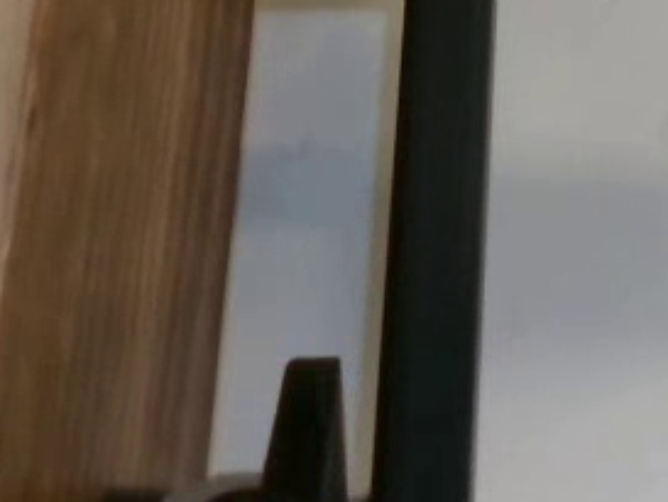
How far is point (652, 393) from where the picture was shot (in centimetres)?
28.4

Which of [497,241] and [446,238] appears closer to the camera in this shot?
[446,238]

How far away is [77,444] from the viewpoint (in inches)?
8.58

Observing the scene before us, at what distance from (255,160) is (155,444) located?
0.255 feet

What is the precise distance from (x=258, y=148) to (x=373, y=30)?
3.6 centimetres

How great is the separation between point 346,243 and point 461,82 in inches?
3.00

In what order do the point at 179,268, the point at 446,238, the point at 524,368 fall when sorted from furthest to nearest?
the point at 524,368 > the point at 179,268 > the point at 446,238

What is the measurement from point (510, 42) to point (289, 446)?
171mm

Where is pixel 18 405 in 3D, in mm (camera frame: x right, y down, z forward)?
(-40, 20, 195)

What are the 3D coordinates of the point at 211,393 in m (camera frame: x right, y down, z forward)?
(-0.024, 0.028, 0.298)

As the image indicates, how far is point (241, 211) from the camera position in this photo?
1.023ft

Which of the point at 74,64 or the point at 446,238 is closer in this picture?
the point at 74,64

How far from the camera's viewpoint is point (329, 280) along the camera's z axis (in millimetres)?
304

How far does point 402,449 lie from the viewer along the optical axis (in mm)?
225

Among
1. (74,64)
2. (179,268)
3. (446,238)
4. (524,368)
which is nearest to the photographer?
(74,64)

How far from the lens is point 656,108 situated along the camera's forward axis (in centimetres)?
29.9

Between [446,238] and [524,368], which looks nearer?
[446,238]

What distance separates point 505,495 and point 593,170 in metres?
0.07

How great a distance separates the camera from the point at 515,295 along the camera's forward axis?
295 mm

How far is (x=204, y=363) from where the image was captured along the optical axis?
28.9 centimetres

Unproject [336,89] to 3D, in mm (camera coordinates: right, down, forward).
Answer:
(0, -35, 316)

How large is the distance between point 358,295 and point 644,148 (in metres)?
0.07

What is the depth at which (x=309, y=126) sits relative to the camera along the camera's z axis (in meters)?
0.31
